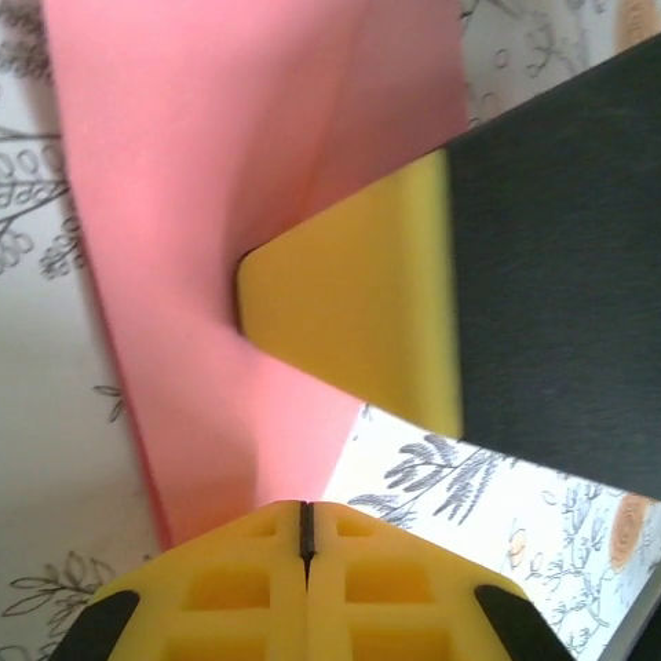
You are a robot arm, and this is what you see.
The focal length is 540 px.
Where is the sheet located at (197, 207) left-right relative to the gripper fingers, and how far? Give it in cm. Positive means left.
2
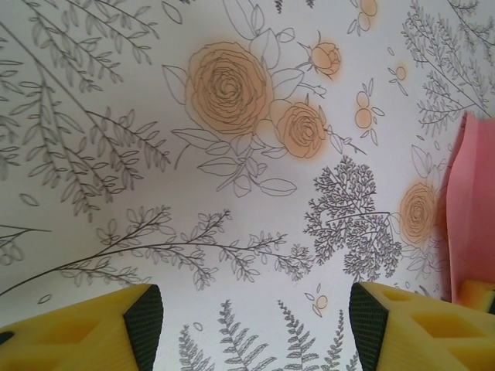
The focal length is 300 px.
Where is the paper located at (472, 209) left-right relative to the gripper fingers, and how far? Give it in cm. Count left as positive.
-16
